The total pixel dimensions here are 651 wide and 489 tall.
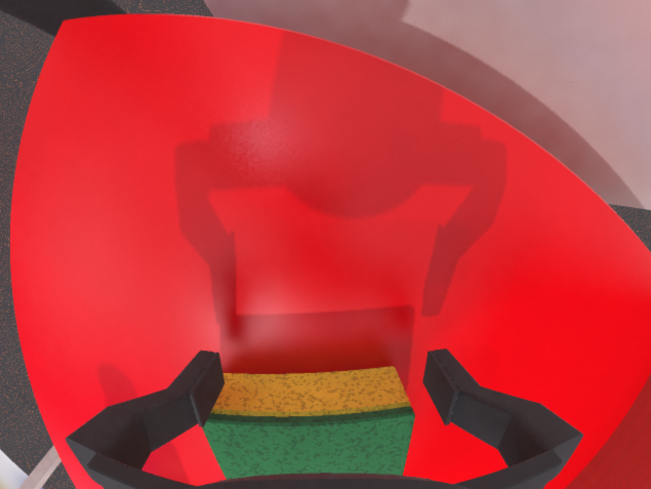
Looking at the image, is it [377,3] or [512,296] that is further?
[377,3]

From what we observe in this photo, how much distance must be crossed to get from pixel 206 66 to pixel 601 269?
273mm

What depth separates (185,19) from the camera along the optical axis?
9.9 centimetres

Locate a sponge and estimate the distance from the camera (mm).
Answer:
[311,423], 99 mm

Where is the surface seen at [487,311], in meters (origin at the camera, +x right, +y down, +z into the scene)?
(0.088, 0.036, 0.134)

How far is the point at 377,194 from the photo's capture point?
0.120 m

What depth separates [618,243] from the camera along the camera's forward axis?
13.2cm

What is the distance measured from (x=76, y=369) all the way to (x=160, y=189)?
0.509ft

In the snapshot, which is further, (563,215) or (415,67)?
(415,67)

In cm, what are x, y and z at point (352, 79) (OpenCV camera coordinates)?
(1.2, -7.2, 11.0)

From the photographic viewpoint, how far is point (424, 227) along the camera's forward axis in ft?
0.406

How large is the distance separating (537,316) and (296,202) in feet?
0.513

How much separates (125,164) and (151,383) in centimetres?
12.7

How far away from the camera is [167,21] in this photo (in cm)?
9.8

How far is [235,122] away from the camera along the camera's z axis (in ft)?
0.367

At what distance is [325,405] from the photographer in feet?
0.359

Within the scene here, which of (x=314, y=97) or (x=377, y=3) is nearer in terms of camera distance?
(x=314, y=97)

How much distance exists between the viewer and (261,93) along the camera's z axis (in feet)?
0.361
